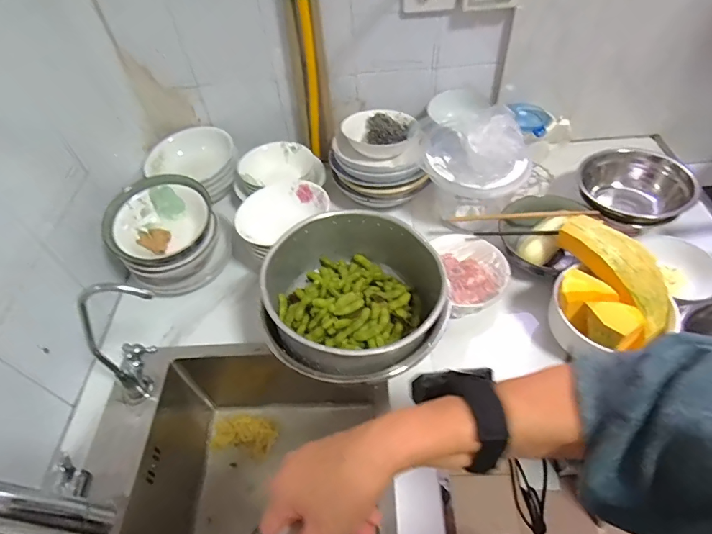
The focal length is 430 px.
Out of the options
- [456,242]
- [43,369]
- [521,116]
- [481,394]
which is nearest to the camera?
[481,394]

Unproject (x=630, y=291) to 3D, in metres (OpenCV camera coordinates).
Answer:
(0.353, 0.031, 0.551)

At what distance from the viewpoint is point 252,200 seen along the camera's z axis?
0.70m

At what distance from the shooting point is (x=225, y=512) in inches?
26.57

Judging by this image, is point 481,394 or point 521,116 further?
point 521,116

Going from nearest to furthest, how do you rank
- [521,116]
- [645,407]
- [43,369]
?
1. [645,407]
2. [43,369]
3. [521,116]

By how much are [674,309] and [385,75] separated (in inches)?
24.04

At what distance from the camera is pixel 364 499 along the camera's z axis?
279 millimetres

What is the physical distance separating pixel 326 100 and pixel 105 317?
536mm

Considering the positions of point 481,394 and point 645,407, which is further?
point 481,394

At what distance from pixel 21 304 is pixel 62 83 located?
32.2cm

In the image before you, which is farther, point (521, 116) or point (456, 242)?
point (521, 116)

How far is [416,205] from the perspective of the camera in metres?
0.80

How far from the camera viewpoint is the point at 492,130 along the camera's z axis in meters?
0.66

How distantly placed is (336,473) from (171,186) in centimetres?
55.1

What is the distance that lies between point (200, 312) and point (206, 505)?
30.2 cm

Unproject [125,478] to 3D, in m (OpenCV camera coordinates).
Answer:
(-0.288, 0.264, 0.535)

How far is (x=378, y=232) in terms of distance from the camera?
25.15 inches

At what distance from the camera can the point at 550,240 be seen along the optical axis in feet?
2.16

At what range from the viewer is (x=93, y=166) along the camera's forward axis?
2.176 feet

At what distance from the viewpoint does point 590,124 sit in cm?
91.3

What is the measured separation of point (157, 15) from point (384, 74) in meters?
0.41

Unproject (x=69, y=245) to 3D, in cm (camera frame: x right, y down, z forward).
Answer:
(-40.5, -3.0, 60.5)
